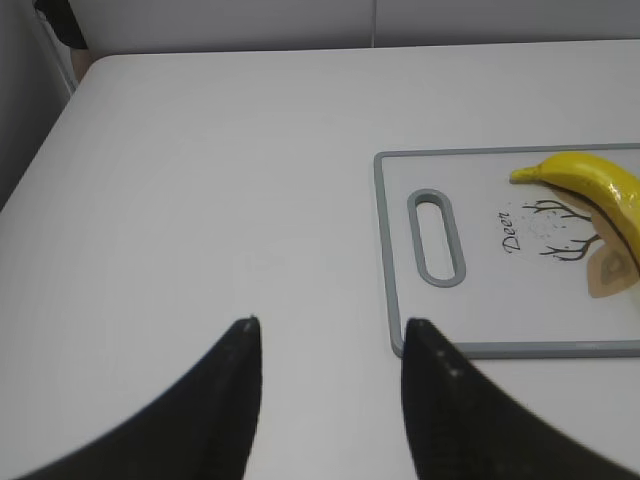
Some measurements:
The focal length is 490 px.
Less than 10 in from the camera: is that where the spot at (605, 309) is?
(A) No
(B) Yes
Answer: A
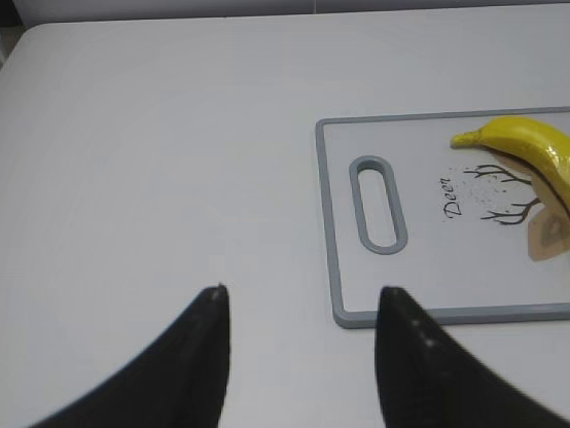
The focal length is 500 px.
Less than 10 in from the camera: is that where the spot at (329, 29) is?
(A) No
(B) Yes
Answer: A
